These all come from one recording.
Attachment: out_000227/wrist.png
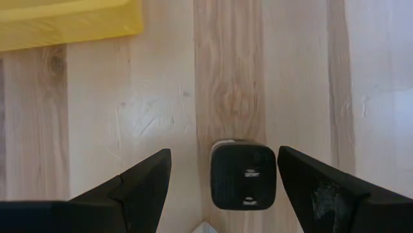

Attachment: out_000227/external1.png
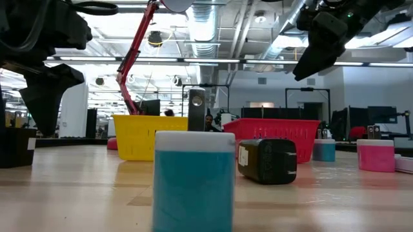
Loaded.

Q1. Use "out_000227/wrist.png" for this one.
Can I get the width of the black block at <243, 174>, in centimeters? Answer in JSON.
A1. {"result_cm": 3.4}

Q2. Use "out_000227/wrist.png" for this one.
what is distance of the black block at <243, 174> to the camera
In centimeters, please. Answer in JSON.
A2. {"result_cm": 10.6}

